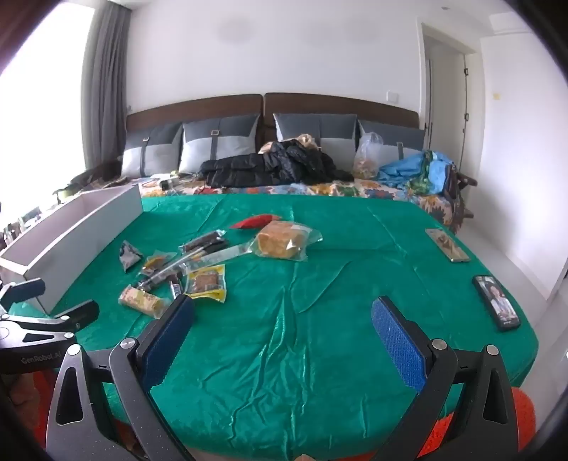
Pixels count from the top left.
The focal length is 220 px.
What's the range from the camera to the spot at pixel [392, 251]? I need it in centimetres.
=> Somewhere near 44.0 centimetres.
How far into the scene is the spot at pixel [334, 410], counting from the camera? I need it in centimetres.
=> Close to 17.5 centimetres.
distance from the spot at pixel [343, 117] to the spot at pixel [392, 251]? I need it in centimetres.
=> Roughly 120.5 centimetres.
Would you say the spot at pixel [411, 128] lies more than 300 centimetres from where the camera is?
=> no
